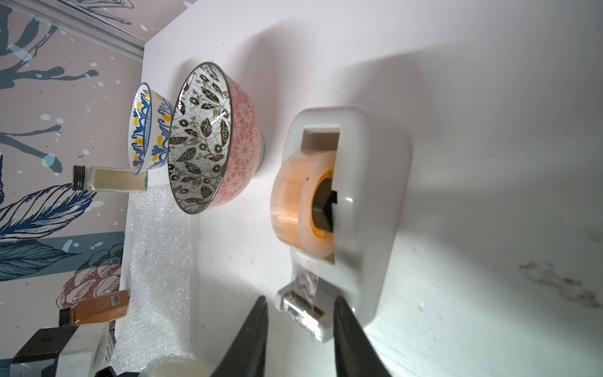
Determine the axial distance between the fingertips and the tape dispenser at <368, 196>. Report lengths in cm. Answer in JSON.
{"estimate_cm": 2.1}
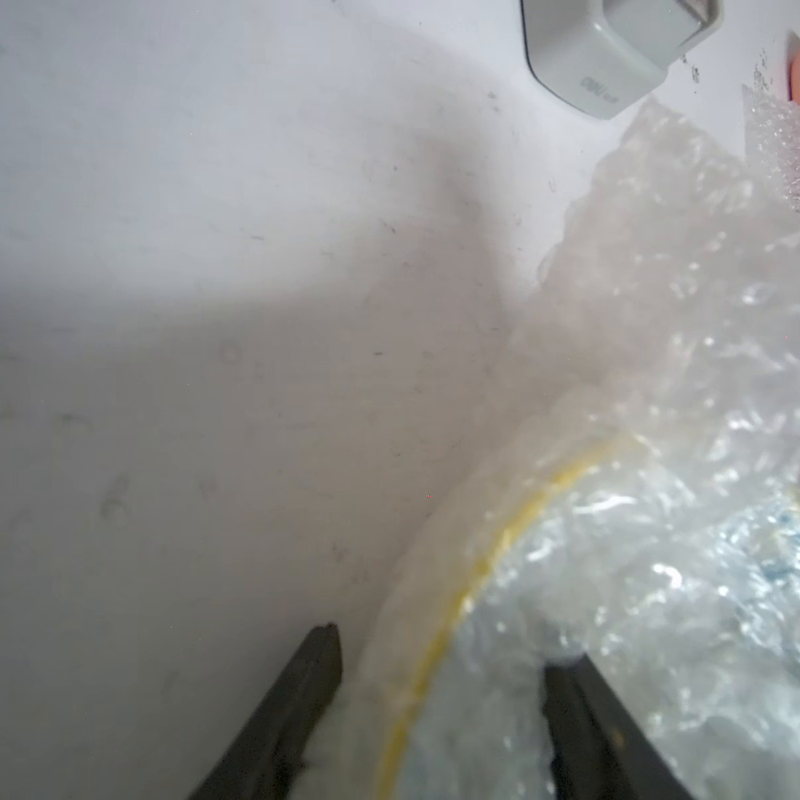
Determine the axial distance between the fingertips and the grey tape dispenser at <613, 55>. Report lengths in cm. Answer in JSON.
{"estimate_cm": 10.5}
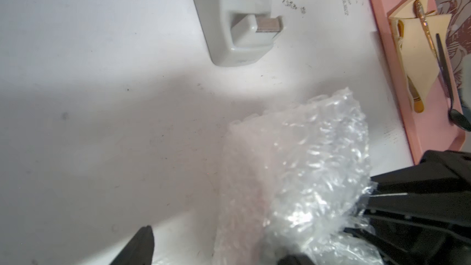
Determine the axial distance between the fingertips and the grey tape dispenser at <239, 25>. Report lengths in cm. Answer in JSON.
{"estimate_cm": 8.2}
